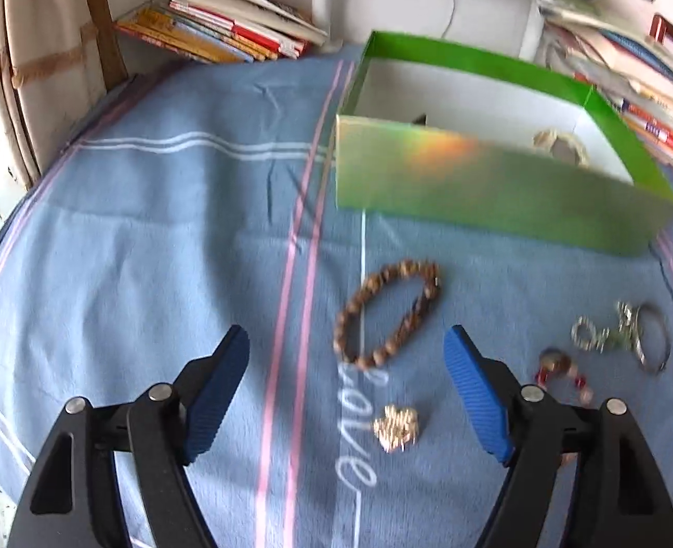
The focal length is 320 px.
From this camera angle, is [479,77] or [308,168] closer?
[308,168]

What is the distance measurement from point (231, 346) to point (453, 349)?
7.6 cm

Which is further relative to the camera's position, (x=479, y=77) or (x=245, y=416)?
(x=479, y=77)

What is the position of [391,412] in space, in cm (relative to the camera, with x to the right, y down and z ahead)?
(2.6, 6.7, 14.3)

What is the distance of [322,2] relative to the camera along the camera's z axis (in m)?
0.345

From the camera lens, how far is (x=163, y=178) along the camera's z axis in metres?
0.243

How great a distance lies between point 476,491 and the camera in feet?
0.401

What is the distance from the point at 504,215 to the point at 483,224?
1.8cm

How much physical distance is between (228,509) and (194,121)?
0.333 m

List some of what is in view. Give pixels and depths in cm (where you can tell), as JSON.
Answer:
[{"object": "cream watch", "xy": [561, 144], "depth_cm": 22.8}, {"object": "green box", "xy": [491, 196], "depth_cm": 18.1}, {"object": "black watch strap", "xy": [421, 119]}, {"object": "brown bead bracelet", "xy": [352, 310]}]

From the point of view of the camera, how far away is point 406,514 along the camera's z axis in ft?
0.388

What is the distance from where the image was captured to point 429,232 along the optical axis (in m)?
0.209

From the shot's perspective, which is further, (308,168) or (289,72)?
(289,72)

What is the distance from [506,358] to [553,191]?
10.7 centimetres

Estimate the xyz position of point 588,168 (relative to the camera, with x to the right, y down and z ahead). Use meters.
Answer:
(0.153, -0.060, 0.141)

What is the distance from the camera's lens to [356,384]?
15.7cm

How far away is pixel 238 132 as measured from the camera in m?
0.274

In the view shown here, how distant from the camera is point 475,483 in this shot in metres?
0.125
